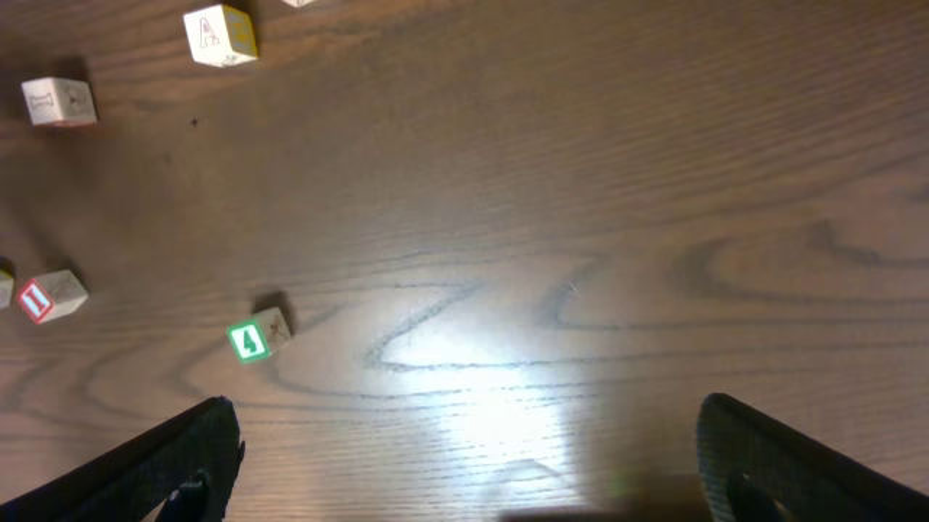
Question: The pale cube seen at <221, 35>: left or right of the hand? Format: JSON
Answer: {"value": "left"}

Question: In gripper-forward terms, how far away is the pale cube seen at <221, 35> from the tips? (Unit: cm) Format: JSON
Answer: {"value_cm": 26.3}

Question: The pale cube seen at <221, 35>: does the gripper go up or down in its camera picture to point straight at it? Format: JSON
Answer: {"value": "up"}

